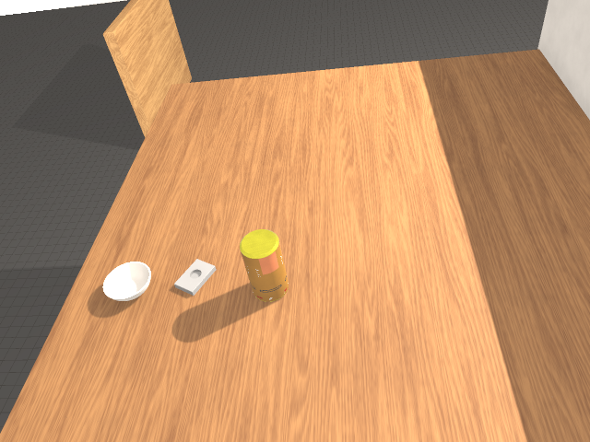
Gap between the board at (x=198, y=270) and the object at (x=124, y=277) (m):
0.044
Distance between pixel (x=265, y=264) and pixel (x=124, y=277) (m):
0.317
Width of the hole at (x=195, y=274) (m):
0.022
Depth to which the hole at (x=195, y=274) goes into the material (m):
0.006
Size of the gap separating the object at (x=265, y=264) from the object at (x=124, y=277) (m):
0.189
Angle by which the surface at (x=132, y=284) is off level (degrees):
1
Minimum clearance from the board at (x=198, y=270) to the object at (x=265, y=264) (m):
0.089
